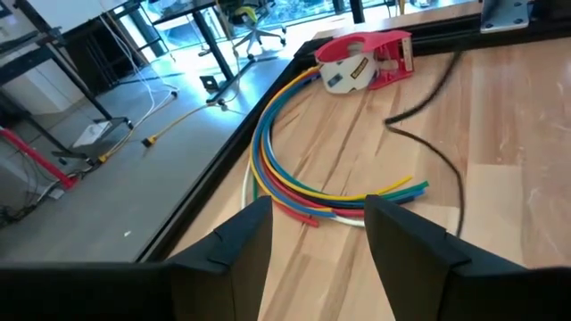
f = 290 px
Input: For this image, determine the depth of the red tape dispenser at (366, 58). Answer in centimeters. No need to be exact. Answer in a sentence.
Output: From the viewpoint of this photo, the red tape dispenser at (366, 58) is 39 centimeters away.
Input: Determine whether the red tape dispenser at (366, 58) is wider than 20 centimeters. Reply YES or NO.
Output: NO
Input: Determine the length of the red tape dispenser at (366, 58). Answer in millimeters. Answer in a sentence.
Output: The object referred to as the red tape dispenser at (366, 58) is roughly 124 millimeters long.
